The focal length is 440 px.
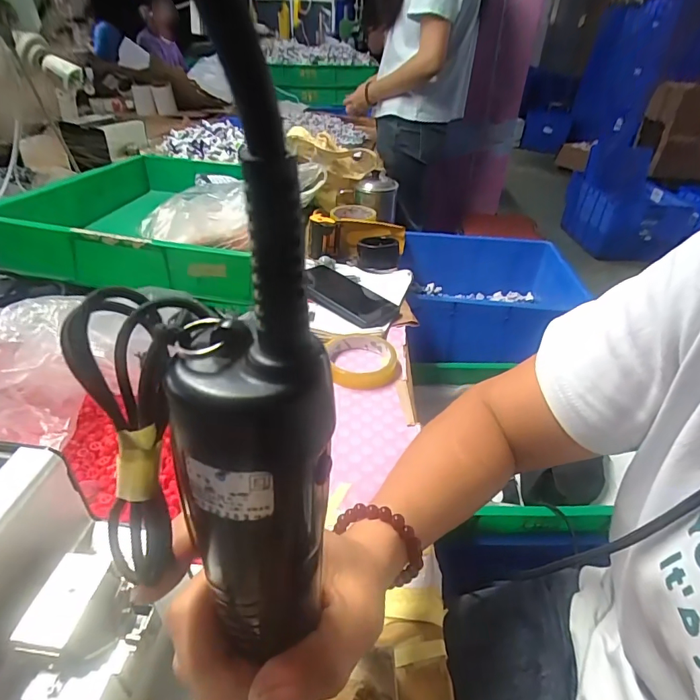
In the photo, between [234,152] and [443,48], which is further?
[443,48]

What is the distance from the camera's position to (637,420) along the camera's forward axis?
10.36 inches

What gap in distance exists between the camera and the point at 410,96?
1.681m

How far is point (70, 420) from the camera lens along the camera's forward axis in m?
0.383

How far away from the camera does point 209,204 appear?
817mm

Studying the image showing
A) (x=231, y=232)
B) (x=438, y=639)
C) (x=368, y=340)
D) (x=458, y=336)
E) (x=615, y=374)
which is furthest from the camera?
(x=458, y=336)

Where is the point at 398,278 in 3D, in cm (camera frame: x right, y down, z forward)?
(8.5, -12.4, 77.1)

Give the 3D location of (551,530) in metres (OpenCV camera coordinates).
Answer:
(0.325, 0.291, 0.716)

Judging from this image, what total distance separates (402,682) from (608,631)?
7.06 inches

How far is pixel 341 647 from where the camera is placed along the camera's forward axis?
0.494ft

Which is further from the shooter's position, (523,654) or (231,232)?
(231,232)

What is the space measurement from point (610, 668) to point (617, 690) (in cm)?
1.7

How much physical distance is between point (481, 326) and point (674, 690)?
34.21 inches

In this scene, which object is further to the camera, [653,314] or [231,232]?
[231,232]

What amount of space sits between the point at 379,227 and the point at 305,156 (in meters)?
0.423

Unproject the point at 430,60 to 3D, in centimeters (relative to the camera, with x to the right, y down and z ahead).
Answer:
(27.1, -97.5, 149.8)

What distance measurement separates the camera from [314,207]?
1046 millimetres

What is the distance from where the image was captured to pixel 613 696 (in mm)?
300

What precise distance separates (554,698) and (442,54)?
1.732 meters

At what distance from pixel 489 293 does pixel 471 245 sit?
7.11 inches

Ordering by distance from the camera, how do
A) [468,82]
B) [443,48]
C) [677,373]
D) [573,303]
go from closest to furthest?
[677,373] < [573,303] < [443,48] < [468,82]

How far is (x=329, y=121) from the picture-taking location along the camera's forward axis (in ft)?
8.427

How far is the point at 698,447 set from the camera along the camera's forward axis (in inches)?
8.44
